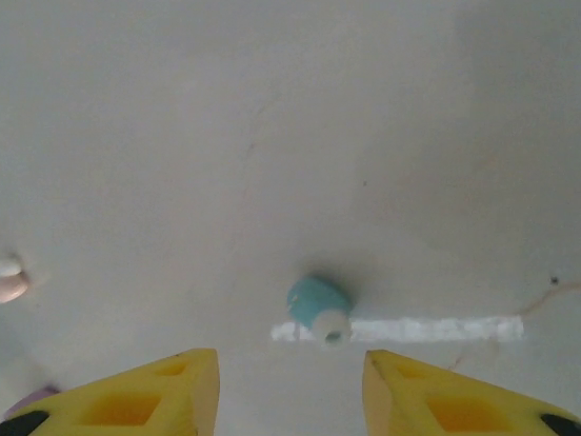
**Question:** Lateral offset direction of the white tape strip located at (423, 330) relative to the TCP: left or right? Return JSON.
**Answer:** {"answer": "right"}

**Question:** Project the fingertip-to-white tape strip located at (423, 330) vector onto the approach axis: how long is it (inches)? Return JSON.
**Answer:** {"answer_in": 1.3}

